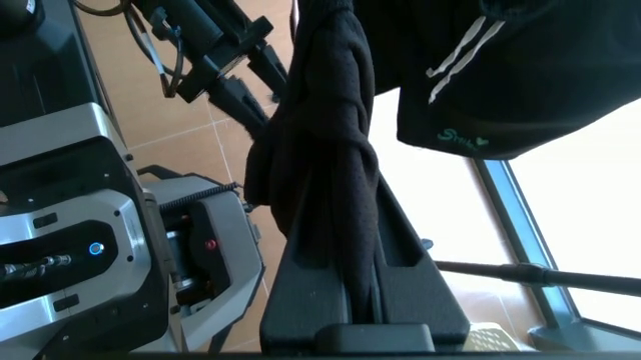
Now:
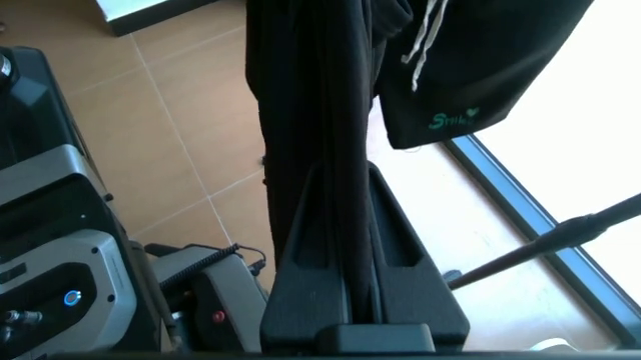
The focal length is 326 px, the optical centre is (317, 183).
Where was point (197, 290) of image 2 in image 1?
[194, 217]
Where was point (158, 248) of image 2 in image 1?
[161, 170]
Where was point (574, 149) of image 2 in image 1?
[575, 155]
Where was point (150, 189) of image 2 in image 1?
[156, 103]
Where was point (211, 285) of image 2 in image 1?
[207, 214]
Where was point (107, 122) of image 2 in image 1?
[116, 19]
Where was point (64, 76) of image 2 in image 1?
out of view
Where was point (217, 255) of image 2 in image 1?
[216, 190]
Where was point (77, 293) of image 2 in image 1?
[100, 246]
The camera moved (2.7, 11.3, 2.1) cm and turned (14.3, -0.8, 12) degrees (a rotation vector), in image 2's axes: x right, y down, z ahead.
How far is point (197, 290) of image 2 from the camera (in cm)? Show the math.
Match in image 1: (194, 217)
Lens distortion: small
Without the rotation = (194, 217) rotated by (-14.3, 0.8, -12) degrees = (210, 329)
Shift in y = 329 - 290 = 39 px
Pixels from centre = 329 - 183 = 146 px
Depth = (focal length · move down - pixels from centre · move ahead) / shift = (326 · 11.3 - 146 · 2.1) / 39 = (3683.8 - 306.6) / 39 = 3377.2 / 39 = 86.6 cm
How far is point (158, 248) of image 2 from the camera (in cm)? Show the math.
Match in image 1: (161, 170)
Lens distortion: small
Without the rotation = (161, 170) rotated by (-14.3, 0.8, -12) degrees = (171, 285)
Shift in y = 285 - 248 = 37 px
Pixels from centre = 285 - 183 = 102 px
Depth = (focal length · move down - pixels from centre · move ahead) / shift = (326 · 11.3 - 102 · 2.1) / 37 = (3683.8 - 214.2) / 37 = 3469.6 / 37 = 93.8 cm
